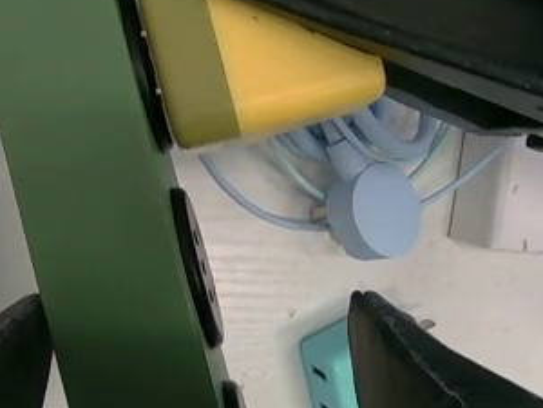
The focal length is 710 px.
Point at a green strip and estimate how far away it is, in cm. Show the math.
Pixel: (91, 176)
Edges: (17, 194), (164, 156)
Span in pixels = √((164 - 17)² + (194 - 156)²) = 152 px
Real span ≈ 2.8 cm
Distance from the camera = focal length × real span / span in pixels = 710 × 2.8 / 152 = 13.1 cm
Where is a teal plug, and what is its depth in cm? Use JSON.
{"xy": [324, 349], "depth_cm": 28.7}
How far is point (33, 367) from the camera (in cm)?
13.4
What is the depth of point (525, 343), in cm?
36.4
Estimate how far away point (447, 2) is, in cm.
13.2
